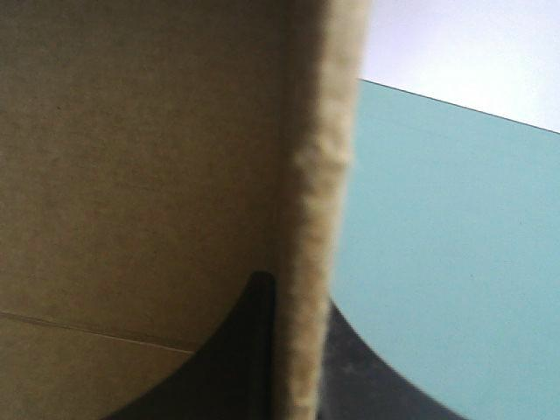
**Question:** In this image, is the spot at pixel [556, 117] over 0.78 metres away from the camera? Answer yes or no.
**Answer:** No

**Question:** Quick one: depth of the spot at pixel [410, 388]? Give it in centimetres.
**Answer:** Roughly 6.9 centimetres

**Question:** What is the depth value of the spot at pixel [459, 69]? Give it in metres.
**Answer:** Roughly 0.534 metres

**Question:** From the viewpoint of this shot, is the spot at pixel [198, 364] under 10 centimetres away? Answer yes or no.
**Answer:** Yes

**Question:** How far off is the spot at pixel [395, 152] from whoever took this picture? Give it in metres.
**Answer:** Roughly 0.477 metres

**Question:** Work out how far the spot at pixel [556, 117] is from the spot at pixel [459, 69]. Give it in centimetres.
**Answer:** Roughly 12.3 centimetres

